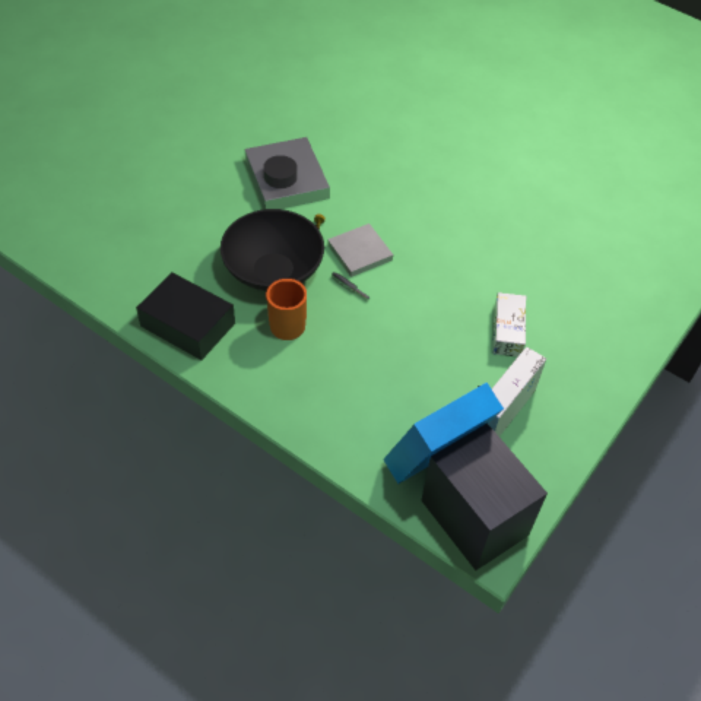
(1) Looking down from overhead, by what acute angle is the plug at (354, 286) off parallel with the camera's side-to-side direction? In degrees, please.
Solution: 41°
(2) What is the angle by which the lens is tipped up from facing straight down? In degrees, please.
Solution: 36°
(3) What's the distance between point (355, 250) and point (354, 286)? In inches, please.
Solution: 1.9 in
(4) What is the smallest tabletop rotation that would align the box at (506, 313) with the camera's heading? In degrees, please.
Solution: 4°
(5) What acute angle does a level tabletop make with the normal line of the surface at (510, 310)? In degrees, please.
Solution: 90°
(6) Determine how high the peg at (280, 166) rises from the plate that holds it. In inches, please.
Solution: 0.6 in
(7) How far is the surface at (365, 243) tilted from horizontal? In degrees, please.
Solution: 0°
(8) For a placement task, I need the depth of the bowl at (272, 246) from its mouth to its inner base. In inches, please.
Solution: 1.3 in
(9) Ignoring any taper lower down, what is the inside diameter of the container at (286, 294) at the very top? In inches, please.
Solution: 1.3 in
